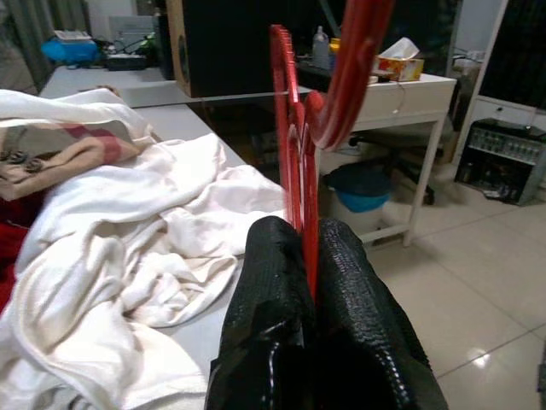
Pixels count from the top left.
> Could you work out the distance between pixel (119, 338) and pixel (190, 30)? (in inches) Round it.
30in
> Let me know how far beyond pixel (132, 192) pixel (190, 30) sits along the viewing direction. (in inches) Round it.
21in
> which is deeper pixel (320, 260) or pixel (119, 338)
pixel (119, 338)
